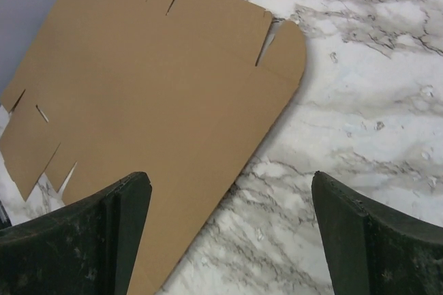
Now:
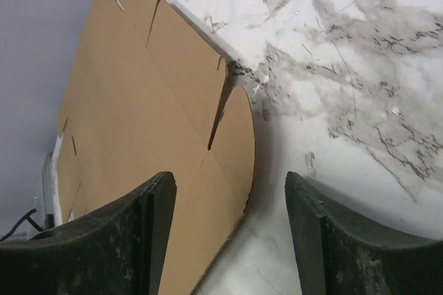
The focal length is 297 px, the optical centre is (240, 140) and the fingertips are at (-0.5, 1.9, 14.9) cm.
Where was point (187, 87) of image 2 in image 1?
[228, 33]
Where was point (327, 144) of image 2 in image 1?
[343, 46]
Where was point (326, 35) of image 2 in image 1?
out of view
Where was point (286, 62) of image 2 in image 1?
[311, 12]
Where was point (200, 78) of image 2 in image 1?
[243, 25]
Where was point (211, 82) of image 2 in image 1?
[257, 25]
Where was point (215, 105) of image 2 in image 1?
[262, 39]
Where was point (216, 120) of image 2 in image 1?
[262, 48]
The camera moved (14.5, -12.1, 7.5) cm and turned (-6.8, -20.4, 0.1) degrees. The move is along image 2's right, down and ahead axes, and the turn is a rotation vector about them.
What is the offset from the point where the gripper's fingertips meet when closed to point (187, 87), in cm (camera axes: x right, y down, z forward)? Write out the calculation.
In image 1: (228, 33)
Lens distortion: small
With the camera's turn undone = (228, 33) rotated by (6.8, 20.4, -0.1) degrees = (339, -16)
Shift in x = 339 - 187 = 152 px
Pixels from centre = 339 - 240 = 99 px
Depth = (focal length * move right - pixels from centre * move ahead) / shift = (297 * 14.5 - 99 * 7.5) / 152 = (4306.5 - 742.5) / 152 = 3564 / 152 = 23.4 cm
Right of the camera = (x - centre x) * depth / focal length = (187 - 240) * 23.4 / 297 = -4.2 cm
Down from the camera = (y - centre y) * depth / focal length = (87 - 140) * 23.4 / 297 = -4.2 cm
From the fingertips = (right, down, depth) - fingertips = (-4.2, -4.2, 23.4) - (-0.5, 1.9, 14.9) = (-3.7, -6.1, 8.5) cm
Between the fingers? no
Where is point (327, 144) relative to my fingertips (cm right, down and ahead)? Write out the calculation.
In image 1: (343, 46)
Lens distortion: small
With the camera's turn undone = (343, 46) rotated by (6.8, 20.4, -0.1) degrees = (496, -23)
Shift in x = 496 - 327 = 169 px
Pixels from centre = 496 - 240 = 256 px
Depth = (focal length * move right - pixels from centre * move ahead) / shift = (297 * 14.5 - 256 * 7.5) / 169 = (4306.5 - 1920) / 169 = 2386.5 / 169 = 14.1 cm
Right of the camera = (x - centre x) * depth / focal length = (327 - 240) * 14.1 / 297 = 4.1 cm
Down from the camera = (y - centre y) * depth / focal length = (144 - 140) * 14.1 / 297 = 0.2 cm
From the fingertips = (right, down, depth) - fingertips = (4.1, 0.2, 14.1) - (-0.5, 1.9, 14.9) = (4.6, -1.7, -0.8) cm
Between the fingers? maybe
